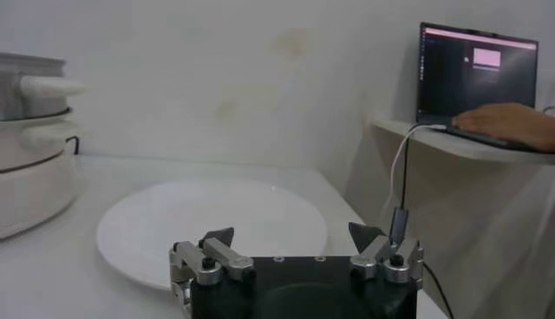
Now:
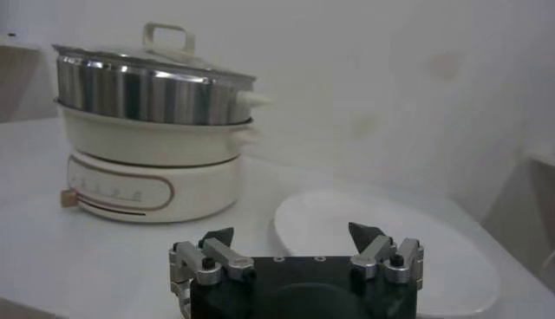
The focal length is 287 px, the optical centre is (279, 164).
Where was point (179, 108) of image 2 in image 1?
out of view
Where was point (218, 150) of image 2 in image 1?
[12, 151]
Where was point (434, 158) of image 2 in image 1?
[296, 133]
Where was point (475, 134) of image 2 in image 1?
[328, 108]
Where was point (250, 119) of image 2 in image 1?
[67, 109]
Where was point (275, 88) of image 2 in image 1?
[123, 76]
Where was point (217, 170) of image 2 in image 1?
[17, 175]
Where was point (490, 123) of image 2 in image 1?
[338, 96]
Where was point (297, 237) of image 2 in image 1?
[132, 235]
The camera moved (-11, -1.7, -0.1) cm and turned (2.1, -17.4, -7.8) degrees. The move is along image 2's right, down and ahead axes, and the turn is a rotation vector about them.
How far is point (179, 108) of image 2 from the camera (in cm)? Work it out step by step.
Same point in image 1: out of view, so can't triangulate
Estimated depth ≈ 36.0 cm
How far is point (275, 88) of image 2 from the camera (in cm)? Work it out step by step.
Same point in image 1: (123, 76)
Lens distortion: small
Corrected for the turn = (123, 76) rotated by (-2.1, 17.4, 7.8) degrees = (234, 83)
Parallax in x = 234 - 275 = -41 px
Pixels from centre = 234 - 279 = -45 px
Depth = (focal length · move right - pixels from centre · move ahead) / parallax = (287 · (-11) - (-45) · (-0.1)) / (-41) = (-3157 - 4.5) / (-41) = -3161.5 / (-41) = 77.1 cm
